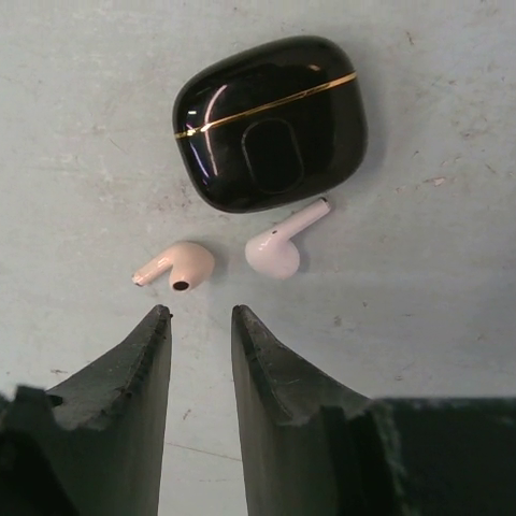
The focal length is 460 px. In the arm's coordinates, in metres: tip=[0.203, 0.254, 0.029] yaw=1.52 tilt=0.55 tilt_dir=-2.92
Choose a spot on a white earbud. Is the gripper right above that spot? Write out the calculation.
White earbud: at (185, 257)
Where the gripper would land: (209, 284)
Gap right in the picture ≈ -0.008 m
Gap up in the picture ≈ 0.015 m
Picture right, in the arm's axes = (cos(yaw), sin(yaw)) = (cos(1.52), sin(1.52)) = (0.051, 0.999)
Picture up, in the arm's axes = (-sin(yaw), cos(yaw)) = (-0.999, 0.051)
Move = gap right · picture right + gap up · picture up = -0.008 · (0.051, 0.999) + 0.015 · (-0.999, 0.051) = (-0.015, -0.007) m
New position = tip + move = (0.203, 0.254) + (-0.015, -0.007) = (0.188, 0.247) m
Length of the move = √((-0.015)² + (-0.007)²) = 0.017 m
Lined up (within 0.02 m)? 0.017 < 0.02, so yes
